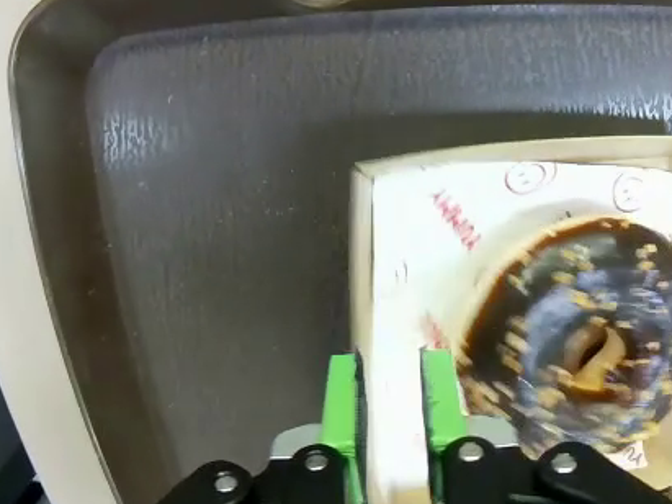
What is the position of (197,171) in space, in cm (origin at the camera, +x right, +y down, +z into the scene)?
(-5.2, -2.9, 21.3)

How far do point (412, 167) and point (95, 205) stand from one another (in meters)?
0.127

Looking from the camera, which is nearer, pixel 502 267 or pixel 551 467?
pixel 551 467

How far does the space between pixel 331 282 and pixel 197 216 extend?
0.184 ft

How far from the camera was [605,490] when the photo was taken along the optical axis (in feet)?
0.296

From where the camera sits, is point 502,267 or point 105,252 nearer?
point 502,267

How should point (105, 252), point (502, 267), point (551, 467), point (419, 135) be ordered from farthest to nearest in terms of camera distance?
1. point (105, 252)
2. point (419, 135)
3. point (502, 267)
4. point (551, 467)

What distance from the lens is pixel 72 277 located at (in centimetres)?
21.5

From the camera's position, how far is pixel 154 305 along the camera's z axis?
23.3 centimetres

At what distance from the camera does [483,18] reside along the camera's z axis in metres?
0.185

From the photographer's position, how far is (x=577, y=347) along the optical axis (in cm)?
17.9

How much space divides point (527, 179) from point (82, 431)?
23.2cm

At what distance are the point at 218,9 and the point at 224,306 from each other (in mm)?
111

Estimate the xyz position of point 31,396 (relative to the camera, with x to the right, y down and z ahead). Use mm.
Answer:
(-151, 72, 261)

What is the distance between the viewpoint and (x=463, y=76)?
0.631ft

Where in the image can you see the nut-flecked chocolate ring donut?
(591, 333)

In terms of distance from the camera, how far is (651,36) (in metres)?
0.179

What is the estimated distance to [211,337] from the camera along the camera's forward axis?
23.5 centimetres
